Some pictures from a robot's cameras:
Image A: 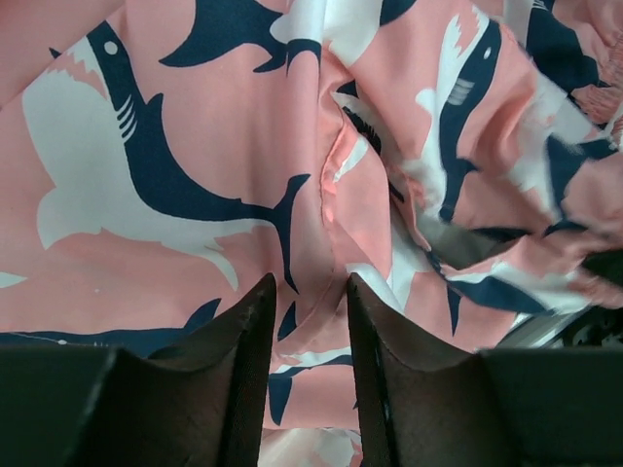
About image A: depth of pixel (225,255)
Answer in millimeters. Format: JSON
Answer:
{"value_mm": 155}
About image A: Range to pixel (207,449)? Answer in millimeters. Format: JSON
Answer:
{"value_mm": 67}
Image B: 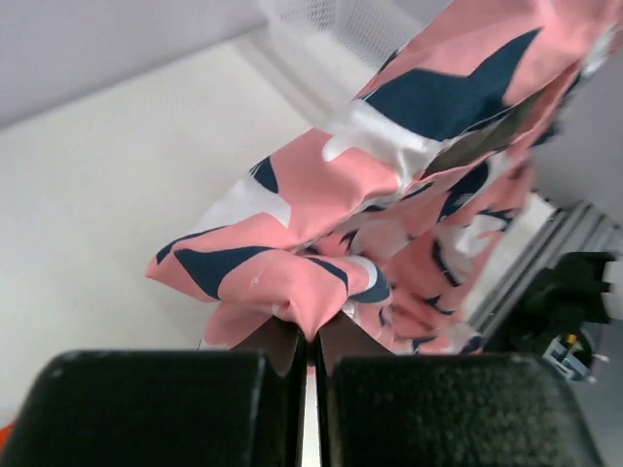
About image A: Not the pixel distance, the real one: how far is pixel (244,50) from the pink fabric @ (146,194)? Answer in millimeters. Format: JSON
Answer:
{"value_mm": 64}
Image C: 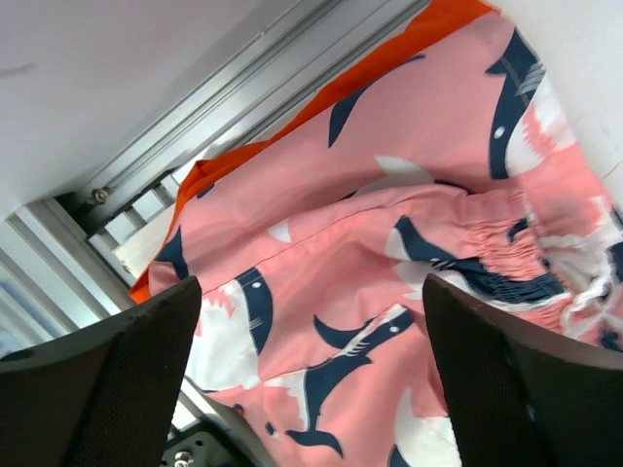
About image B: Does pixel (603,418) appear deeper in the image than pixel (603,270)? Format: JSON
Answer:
{"value": true}
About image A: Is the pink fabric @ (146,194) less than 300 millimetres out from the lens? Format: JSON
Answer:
{"value": true}
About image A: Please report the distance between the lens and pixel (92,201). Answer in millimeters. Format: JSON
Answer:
{"value_mm": 143}
